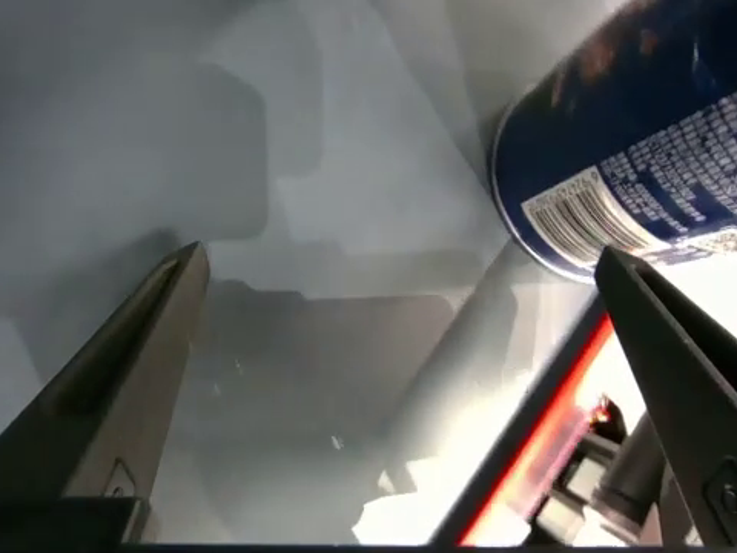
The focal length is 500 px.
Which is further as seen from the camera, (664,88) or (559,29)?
(559,29)

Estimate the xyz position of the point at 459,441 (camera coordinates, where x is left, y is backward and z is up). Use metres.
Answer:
(-0.028, -0.154, -0.051)

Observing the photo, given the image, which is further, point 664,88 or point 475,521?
point 475,521

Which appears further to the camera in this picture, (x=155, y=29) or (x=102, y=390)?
(x=155, y=29)

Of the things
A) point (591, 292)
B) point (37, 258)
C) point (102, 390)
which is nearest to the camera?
point (102, 390)

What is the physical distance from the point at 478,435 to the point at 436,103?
0.10 metres

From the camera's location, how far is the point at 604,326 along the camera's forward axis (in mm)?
161

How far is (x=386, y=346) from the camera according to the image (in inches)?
5.96

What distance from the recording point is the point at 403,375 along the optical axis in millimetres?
152

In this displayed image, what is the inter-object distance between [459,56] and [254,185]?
78 mm

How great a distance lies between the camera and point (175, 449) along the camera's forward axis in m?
0.14

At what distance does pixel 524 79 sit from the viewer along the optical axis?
0.17 metres

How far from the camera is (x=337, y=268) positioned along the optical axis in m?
0.15

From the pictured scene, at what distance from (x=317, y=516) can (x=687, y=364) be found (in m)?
0.10

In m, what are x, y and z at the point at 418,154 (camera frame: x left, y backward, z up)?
(-0.015, -0.158, 0.038)

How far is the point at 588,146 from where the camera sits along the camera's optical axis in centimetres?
12.2

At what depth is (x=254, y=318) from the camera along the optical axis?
0.14 meters

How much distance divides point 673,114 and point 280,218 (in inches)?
3.94

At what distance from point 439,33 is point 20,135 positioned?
126 mm

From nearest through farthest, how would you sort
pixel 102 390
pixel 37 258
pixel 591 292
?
pixel 102 390 < pixel 37 258 < pixel 591 292

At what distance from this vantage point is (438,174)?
0.16 metres

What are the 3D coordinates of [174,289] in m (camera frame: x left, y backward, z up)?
(0.042, -0.108, -0.003)

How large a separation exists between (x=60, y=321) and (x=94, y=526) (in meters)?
0.09
